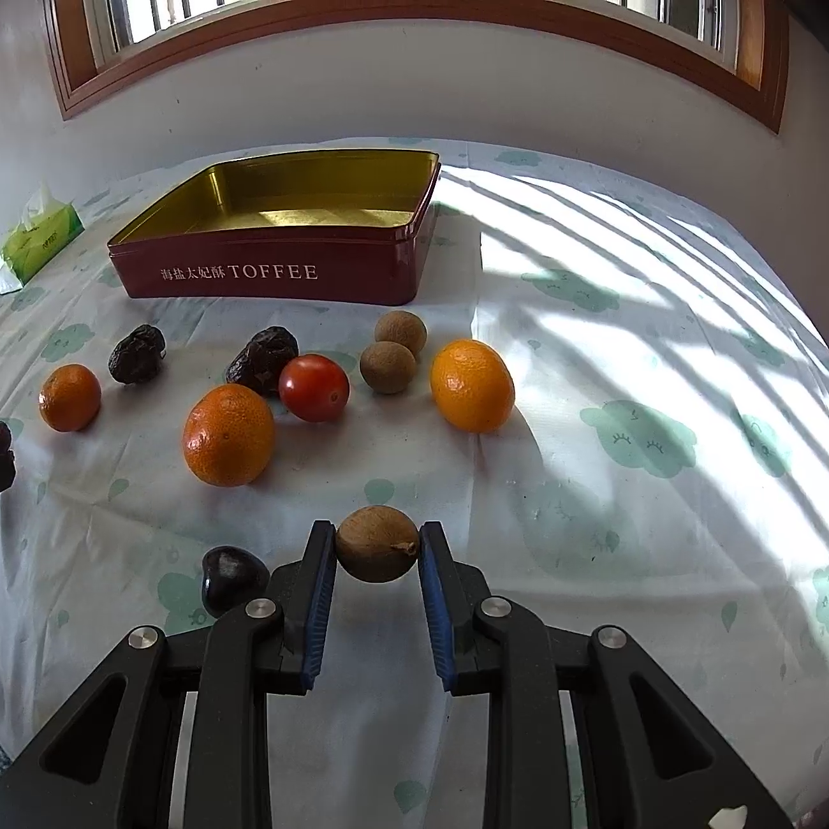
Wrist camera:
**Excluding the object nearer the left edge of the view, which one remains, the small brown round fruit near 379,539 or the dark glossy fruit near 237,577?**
The small brown round fruit.

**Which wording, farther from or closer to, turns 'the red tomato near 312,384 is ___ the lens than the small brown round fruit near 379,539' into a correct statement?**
Farther from.

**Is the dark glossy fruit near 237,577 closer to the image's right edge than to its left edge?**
No.

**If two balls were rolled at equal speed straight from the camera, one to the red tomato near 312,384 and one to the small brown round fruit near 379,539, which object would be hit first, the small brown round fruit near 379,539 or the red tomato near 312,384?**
The small brown round fruit.

